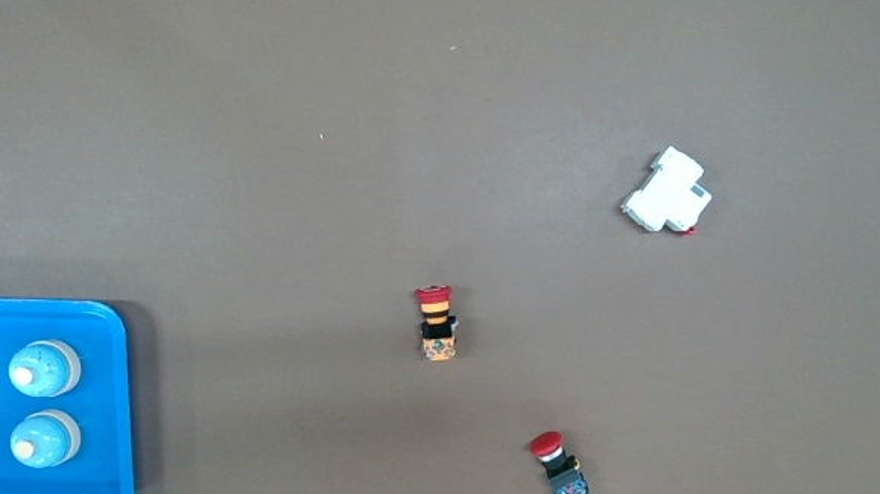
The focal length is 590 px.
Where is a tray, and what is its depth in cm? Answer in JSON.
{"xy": [91, 418], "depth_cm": 67.6}
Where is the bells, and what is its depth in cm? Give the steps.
Pixel: (41, 368)
Edge pixels: (44, 339), (44, 397)
Size in the image = 397 - 339 = 58 px
Actual size ~ 6.4 cm
Distance = focal length * actual size / size in the image = 590 * 6.4 / 58 = 65.1 cm
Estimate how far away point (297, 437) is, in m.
0.673
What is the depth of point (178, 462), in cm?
68.1
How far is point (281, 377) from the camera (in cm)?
66.5
